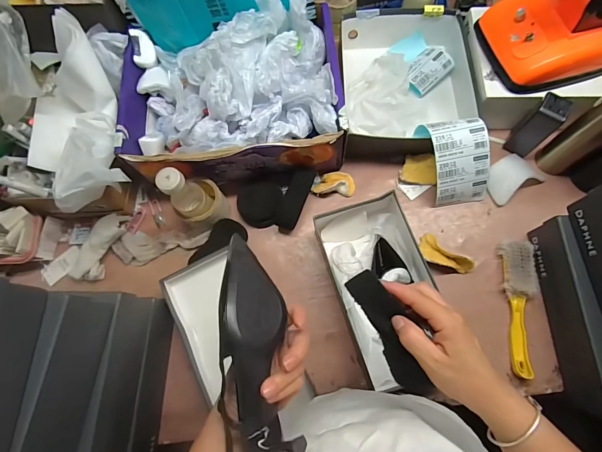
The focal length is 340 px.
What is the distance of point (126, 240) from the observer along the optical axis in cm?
68.3

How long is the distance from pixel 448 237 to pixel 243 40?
1.747 ft

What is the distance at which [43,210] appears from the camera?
2.203 feet

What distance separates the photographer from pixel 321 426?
399 millimetres

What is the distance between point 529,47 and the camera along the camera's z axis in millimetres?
567

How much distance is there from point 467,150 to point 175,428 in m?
0.707

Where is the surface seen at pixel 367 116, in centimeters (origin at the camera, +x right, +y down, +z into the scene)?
(13.5, -22.4, 67.8)

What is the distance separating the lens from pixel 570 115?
22.97 inches

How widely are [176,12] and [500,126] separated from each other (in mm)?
684

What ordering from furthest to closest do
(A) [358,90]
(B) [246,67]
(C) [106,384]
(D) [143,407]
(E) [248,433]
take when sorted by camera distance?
(A) [358,90] > (B) [246,67] > (D) [143,407] > (C) [106,384] > (E) [248,433]

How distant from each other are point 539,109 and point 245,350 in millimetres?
618

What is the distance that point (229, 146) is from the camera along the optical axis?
0.597 meters

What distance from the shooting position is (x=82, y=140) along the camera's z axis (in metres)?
0.560

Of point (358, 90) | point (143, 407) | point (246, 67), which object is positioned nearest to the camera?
point (143, 407)

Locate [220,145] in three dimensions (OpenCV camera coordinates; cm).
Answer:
(-14.5, -14.5, 60.8)

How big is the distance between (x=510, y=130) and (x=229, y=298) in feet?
2.143

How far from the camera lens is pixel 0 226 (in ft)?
2.075

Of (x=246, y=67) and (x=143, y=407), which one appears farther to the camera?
(x=246, y=67)

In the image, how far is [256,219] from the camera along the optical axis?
26.31 inches

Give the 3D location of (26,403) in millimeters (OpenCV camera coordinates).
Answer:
(-275, 176, 356)

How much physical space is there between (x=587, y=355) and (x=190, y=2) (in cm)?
88.3

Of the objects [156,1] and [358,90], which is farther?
[358,90]
